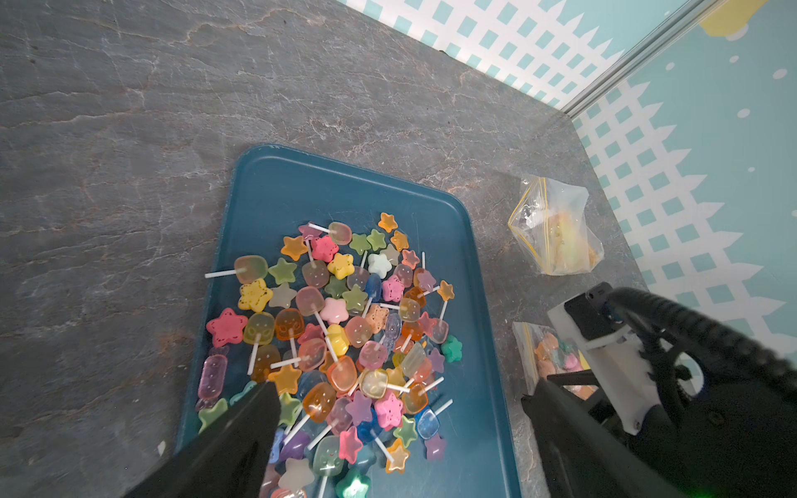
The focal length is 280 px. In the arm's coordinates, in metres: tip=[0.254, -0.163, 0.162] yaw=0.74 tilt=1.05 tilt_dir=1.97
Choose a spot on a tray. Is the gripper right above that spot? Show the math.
Tray: pixel (292, 187)
Where the gripper would land: (308, 399)
Gap right in the image ≈ -0.039 m
Gap up in the image ≈ 0.167 m
Image right, in the arm's axes = (cos(yaw), sin(yaw)) = (cos(0.74), sin(0.74)) = (0.738, 0.674)
Image up, in the arm's axes = (-sin(yaw), cos(yaw)) = (-0.674, 0.738)
Move = gap right × image right + gap up × image up = -0.039 × (0.738, 0.674) + 0.167 × (-0.674, 0.738) = (-0.141, 0.097) m
New position = tip + move = (0.254, -0.163) + (-0.141, 0.097) = (0.113, -0.066) m
Length of the move = √((-0.141)² + 0.097²) = 0.171 m
Lined up (within 0.02 m)? 0.171 ≥ 0.02, so no
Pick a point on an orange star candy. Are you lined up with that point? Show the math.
Orange star candy: pixel (388, 225)
Where the gripper would land: (308, 399)
Gap right in the image ≈ 0.062 m
Gap up in the image ≈ 0.154 m
Image right, in the arm's axes = (cos(yaw), sin(yaw)) = (cos(0.74), sin(0.74)) = (0.738, 0.674)
Image up, in the arm's axes = (-sin(yaw), cos(yaw)) = (-0.674, 0.738)
Move = gap right × image right + gap up × image up = 0.062 × (0.738, 0.674) + 0.154 × (-0.674, 0.738) = (-0.058, 0.155) m
New position = tip + move = (0.254, -0.163) + (-0.058, 0.155) = (0.196, -0.008) m
Length of the move = √((-0.058)² + 0.155²) = 0.165 m
Lined up (within 0.02 m)? 0.165 ≥ 0.02, so no
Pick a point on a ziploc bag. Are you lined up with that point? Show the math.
Ziploc bag: pixel (563, 246)
Where the gripper would land: (308, 399)
Gap right in the image ≈ 0.371 m
Gap up in the image ≈ 0.203 m
Image right, in the arm's axes = (cos(yaw), sin(yaw)) = (cos(0.74), sin(0.74)) = (0.738, 0.674)
Image up, in the arm's axes = (-sin(yaw), cos(yaw)) = (-0.674, 0.738)
Move = gap right × image right + gap up × image up = 0.371 × (0.738, 0.674) + 0.203 × (-0.674, 0.738) = (0.137, 0.400) m
New position = tip + move = (0.254, -0.163) + (0.137, 0.400) = (0.391, 0.237) m
Length of the move = √(0.137² + 0.400²) = 0.423 m
Lined up (within 0.02 m)? 0.423 ≥ 0.02, so no
